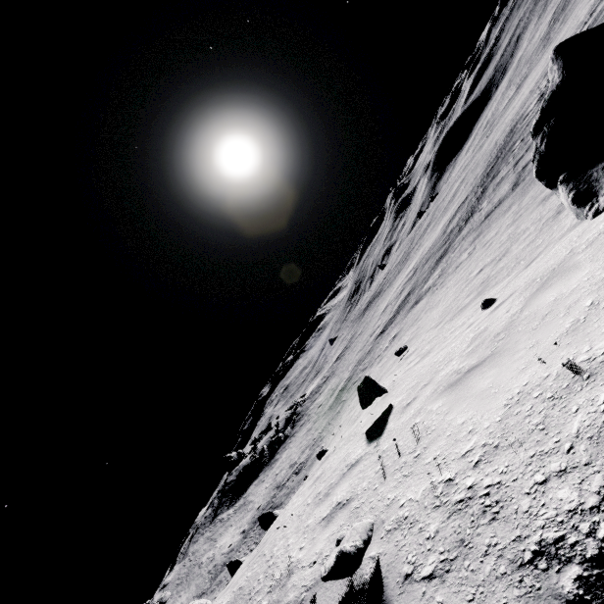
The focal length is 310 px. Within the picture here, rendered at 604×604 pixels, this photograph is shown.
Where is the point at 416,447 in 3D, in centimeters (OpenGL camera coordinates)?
(132, -168, -359)

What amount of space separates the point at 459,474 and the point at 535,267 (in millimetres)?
4878

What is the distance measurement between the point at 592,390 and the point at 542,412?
1.16 feet

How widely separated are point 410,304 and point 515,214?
9.28 m

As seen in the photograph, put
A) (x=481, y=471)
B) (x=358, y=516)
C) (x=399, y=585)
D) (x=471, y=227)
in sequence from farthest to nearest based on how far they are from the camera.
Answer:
(x=471, y=227), (x=358, y=516), (x=481, y=471), (x=399, y=585)

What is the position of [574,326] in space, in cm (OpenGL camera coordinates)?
(255, -23, -291)

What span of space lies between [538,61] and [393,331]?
28.5 m

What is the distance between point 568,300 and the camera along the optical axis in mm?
3400

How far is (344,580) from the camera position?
260 centimetres

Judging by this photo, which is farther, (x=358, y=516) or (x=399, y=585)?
(x=358, y=516)

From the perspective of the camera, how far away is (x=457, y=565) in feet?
6.08

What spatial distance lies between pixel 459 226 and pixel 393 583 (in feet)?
71.2

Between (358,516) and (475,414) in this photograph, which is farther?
(358,516)

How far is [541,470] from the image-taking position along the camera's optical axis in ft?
6.10

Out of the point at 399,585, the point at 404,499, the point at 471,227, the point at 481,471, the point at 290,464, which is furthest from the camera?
the point at 290,464

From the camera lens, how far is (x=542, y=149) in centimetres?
657

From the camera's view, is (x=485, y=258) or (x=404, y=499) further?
(x=485, y=258)

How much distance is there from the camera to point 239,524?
27.7 meters

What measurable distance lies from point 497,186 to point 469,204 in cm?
438

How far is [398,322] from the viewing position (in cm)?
2031

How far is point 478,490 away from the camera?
2.14 meters

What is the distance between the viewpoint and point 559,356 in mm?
2692

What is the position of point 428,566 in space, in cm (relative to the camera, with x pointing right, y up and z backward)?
(83, -172, -201)
